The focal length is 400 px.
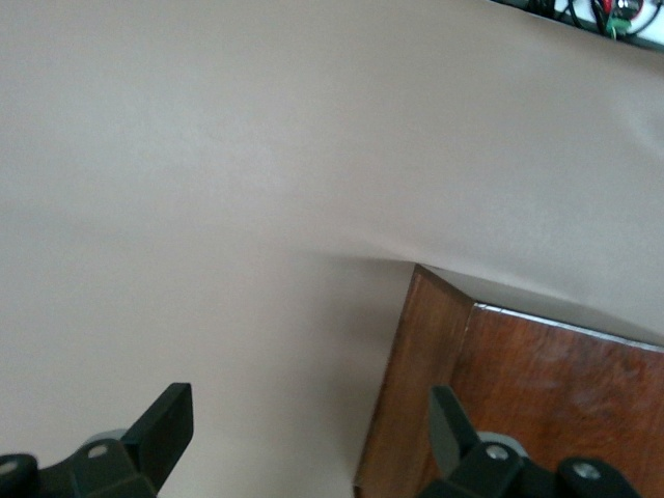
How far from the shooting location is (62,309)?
0.545m

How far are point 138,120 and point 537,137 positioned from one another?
1.742 ft

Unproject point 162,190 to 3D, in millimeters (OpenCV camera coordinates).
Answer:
(-229, -84, 531)

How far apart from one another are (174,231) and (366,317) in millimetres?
287

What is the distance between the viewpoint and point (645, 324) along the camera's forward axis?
581 millimetres

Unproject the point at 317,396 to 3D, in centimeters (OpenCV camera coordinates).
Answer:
(-2.5, 20.5, 57.6)

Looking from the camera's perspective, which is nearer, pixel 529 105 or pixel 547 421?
pixel 547 421

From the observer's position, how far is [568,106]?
538 mm

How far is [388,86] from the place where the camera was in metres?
0.526

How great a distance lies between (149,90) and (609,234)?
2.145ft

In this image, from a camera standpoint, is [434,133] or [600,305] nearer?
[434,133]

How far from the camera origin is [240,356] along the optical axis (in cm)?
56.4

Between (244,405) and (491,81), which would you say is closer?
(491,81)

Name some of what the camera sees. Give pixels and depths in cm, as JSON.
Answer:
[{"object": "wooden box", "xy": [519, 393], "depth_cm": 35.8}]

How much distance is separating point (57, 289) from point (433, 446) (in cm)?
57.5

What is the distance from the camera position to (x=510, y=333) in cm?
35.1

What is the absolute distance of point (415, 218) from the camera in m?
0.549

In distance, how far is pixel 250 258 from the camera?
1.795ft
